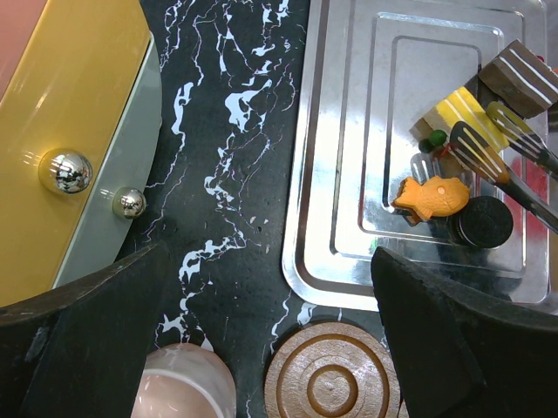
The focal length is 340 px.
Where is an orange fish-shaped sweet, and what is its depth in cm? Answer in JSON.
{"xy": [432, 197], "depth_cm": 29.2}
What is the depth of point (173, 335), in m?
0.283
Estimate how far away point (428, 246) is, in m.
0.299
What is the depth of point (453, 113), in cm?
28.8
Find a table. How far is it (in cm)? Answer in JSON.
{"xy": [236, 174], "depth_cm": 30.6}
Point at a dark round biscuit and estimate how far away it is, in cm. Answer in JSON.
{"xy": [484, 223], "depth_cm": 29.0}
